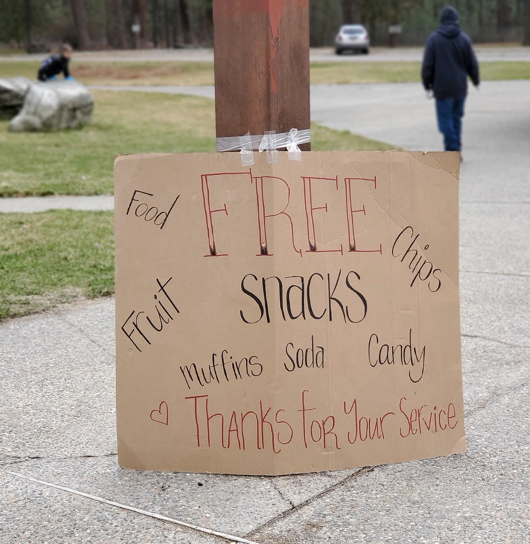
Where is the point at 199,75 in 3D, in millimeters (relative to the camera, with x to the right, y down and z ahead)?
(-2269, -6776, 27109)

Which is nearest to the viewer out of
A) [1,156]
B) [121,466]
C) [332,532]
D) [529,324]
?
[332,532]

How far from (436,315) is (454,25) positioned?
7.40 m

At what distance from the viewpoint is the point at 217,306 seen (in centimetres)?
271

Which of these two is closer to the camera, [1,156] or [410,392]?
[410,392]

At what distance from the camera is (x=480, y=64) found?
2786cm

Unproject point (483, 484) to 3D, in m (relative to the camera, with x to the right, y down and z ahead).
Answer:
(0.74, 0.72, 2.67)

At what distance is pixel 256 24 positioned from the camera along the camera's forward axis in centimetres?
268

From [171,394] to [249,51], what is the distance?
1.22 m

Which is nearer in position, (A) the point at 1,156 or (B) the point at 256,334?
(B) the point at 256,334

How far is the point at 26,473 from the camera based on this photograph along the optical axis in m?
2.75

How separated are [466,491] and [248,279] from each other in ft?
3.33

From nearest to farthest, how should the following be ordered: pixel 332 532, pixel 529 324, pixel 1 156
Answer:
pixel 332 532 < pixel 529 324 < pixel 1 156

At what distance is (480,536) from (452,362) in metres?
0.71

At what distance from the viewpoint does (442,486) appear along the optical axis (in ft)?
8.73

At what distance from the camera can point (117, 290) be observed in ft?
8.95

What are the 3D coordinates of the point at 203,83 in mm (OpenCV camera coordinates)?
(-1912, -5892, 24531)

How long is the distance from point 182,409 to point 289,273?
607 mm

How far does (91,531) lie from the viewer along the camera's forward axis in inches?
93.8

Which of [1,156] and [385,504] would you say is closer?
[385,504]

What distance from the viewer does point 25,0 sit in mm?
53219

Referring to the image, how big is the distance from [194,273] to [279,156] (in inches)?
19.4

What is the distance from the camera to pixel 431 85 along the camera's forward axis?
31.3 ft
